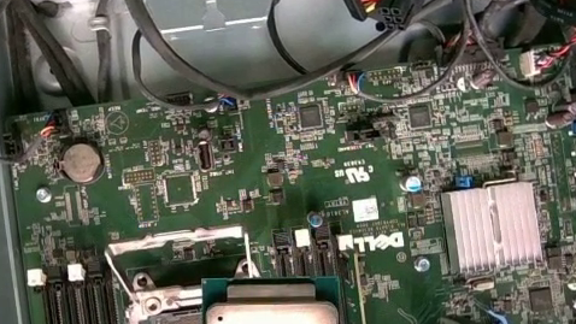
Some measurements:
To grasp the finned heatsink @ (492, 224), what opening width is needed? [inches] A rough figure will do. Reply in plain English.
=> To fit around the finned heatsink @ (492, 224), the fingers should spread 2 inches.
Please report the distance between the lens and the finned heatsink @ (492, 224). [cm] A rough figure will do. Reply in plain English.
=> From the viewpoint of this photo, the finned heatsink @ (492, 224) is 24 centimeters away.
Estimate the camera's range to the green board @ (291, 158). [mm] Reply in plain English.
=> The camera is separated from the green board @ (291, 158) by 253 millimeters.
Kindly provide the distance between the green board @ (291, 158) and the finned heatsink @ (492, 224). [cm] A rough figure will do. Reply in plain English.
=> The real-world distance between the green board @ (291, 158) and the finned heatsink @ (492, 224) is approximately 11 centimeters.
